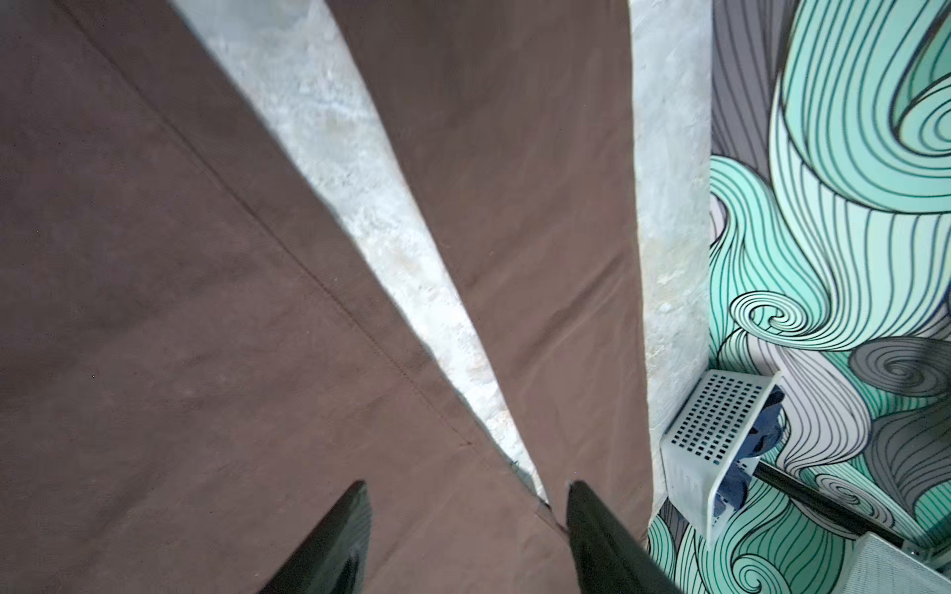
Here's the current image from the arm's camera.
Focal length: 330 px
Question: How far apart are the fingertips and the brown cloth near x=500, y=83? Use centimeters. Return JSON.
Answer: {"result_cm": 21}

